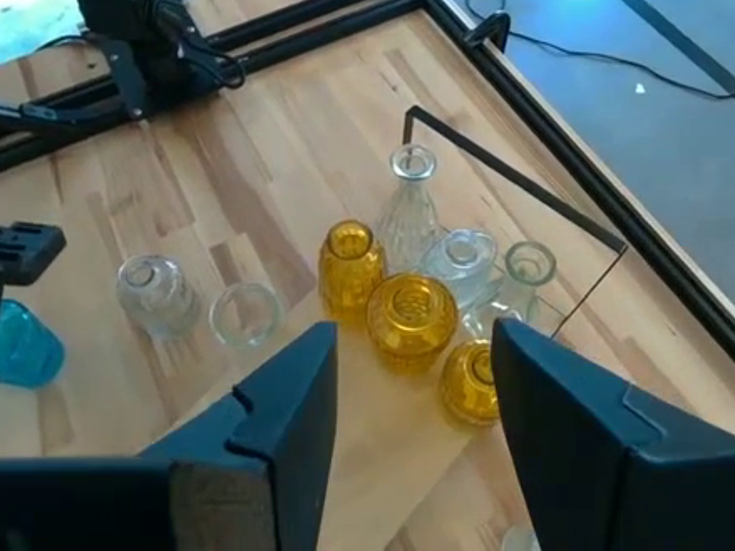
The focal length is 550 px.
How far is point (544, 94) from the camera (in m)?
1.840
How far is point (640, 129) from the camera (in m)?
1.762
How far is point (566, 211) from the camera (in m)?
0.404
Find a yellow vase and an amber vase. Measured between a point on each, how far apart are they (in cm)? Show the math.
Yellow vase: at (412, 314), depth ≈ 41.1 cm
Amber vase: at (467, 389), depth ≈ 39.0 cm
Offset in the image plane ≈ 6.4 cm
Depth offset = 41.1 - 39.0 = 2.1 cm
Total distance = √(offset in the image plane² + depth offset²) = √(6.4² + 2.1²) = 6.7 cm
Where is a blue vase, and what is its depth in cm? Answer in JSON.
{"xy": [10, 355], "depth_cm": 46.8}
